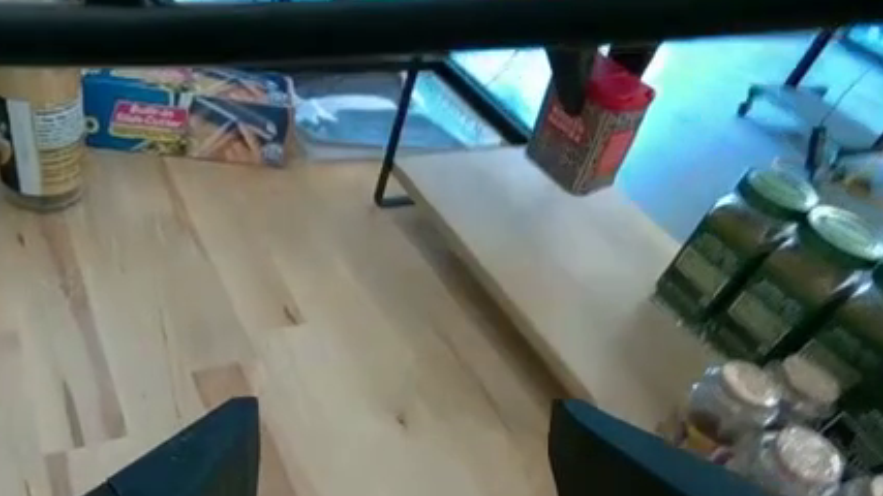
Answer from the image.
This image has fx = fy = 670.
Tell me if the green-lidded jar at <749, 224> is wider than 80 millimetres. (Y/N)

N.

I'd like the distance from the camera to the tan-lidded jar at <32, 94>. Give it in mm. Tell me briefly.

Maybe 412 millimetres.

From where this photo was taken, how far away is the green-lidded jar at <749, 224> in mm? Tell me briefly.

410 millimetres.

